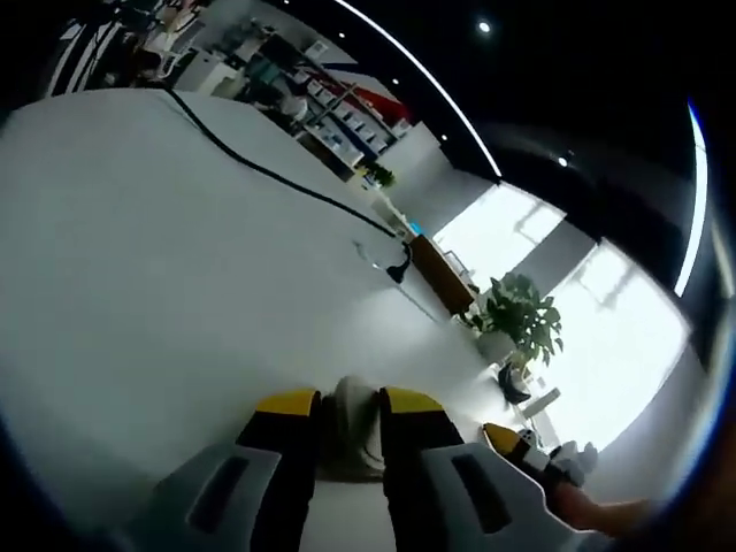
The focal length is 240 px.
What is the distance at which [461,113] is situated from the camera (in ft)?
9.884

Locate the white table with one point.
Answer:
(138,265)

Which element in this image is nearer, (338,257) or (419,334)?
(338,257)

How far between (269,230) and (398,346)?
182 millimetres

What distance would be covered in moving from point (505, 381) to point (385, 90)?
18.350 feet

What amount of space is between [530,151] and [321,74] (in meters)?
4.296

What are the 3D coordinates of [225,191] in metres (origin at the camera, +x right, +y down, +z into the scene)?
(-0.123, -0.080, 0.188)

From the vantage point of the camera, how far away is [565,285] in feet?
6.807

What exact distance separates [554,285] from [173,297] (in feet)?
10.159

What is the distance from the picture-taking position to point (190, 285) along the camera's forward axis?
0.105 m

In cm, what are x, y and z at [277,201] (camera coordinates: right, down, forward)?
(-9.8, -9.2, 26.8)

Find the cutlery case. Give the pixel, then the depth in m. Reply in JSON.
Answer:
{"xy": [351, 427], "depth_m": 0.092}

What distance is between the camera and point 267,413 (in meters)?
0.080

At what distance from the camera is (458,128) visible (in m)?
4.011

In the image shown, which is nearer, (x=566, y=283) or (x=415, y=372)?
(x=415, y=372)

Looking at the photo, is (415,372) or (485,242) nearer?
(415,372)

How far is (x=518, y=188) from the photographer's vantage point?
3.543 m

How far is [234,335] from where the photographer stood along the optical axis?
0.111 m

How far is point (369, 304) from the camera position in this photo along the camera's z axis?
0.921ft
